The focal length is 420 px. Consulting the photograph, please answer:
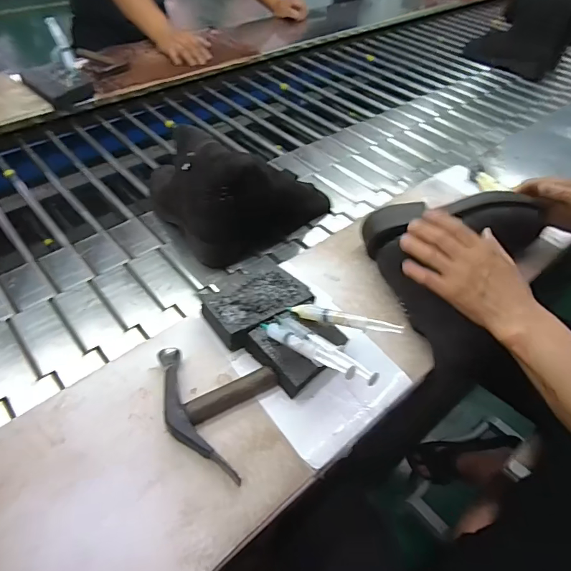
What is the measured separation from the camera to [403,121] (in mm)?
1130

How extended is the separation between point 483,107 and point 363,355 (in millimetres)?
1013

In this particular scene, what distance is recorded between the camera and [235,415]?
0.463 metres

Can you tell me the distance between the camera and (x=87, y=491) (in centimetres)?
37.9

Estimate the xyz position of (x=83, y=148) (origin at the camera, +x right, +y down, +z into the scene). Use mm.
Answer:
(-472, -313, 944)

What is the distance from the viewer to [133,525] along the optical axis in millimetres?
368

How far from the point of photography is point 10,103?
3.005 feet

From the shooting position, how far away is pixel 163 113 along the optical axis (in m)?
1.061

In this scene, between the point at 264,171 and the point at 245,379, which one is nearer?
the point at 245,379

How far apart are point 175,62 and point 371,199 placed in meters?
0.685

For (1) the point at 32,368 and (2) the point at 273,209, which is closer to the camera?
(1) the point at 32,368

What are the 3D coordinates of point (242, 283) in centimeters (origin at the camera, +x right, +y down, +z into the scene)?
(-6.0, 0.0, 55.2)

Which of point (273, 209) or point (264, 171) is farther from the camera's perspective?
point (273, 209)

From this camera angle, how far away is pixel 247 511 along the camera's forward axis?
1.269 feet

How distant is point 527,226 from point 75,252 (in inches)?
28.02

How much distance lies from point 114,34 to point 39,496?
1.532 m

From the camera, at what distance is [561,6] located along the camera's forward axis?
1361mm

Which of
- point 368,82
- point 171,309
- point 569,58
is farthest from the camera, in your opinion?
point 569,58

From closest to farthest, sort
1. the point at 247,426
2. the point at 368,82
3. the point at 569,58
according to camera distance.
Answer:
1. the point at 247,426
2. the point at 368,82
3. the point at 569,58

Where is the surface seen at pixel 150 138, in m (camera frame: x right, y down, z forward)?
(-0.327, -0.347, 0.988)

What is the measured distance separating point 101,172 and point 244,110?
415 millimetres

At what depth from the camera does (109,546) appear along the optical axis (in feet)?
1.160

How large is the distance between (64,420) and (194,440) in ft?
0.481
